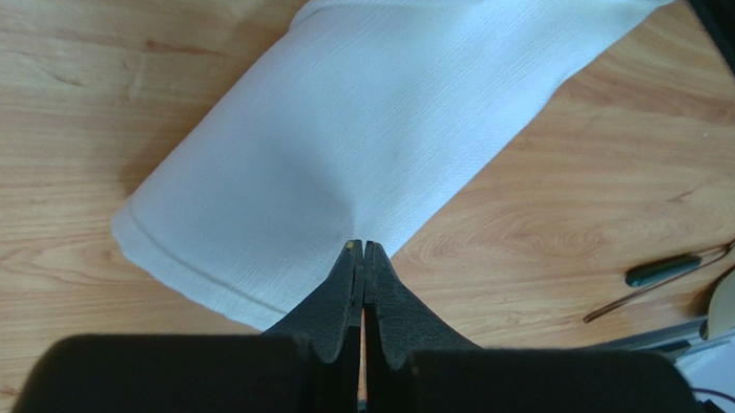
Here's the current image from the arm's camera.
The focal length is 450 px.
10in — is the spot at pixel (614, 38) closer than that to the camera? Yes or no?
yes
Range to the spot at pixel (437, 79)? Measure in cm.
13.9
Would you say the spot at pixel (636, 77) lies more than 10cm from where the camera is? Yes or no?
yes
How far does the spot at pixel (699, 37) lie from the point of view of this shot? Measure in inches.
7.9
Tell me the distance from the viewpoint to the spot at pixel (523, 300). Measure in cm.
32.8
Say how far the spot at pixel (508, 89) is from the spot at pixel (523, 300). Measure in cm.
21.6
